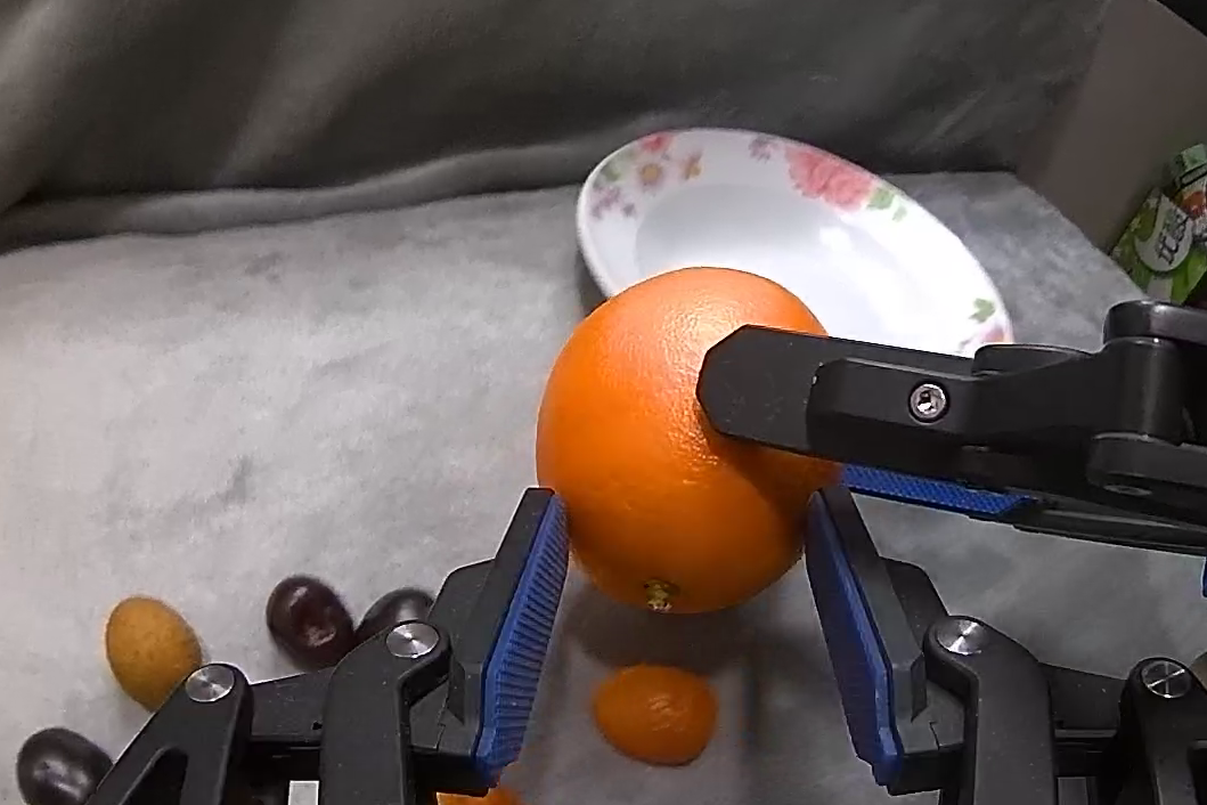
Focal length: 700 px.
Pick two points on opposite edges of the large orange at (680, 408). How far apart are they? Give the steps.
Real size ≈ 6.4 cm
Opposite edges: (670, 273), (695, 612)
Apparent size = √((695 − 670)² + (612 − 273)²) = 340 px
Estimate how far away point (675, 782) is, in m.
0.141
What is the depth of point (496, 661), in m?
0.074
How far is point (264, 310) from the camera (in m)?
0.210
